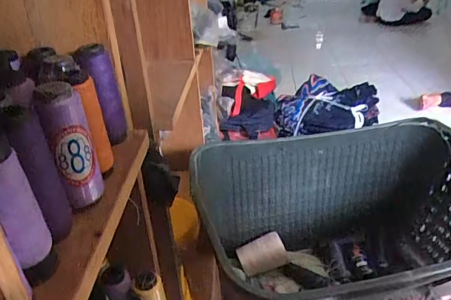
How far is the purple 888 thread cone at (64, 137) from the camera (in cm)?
36.6
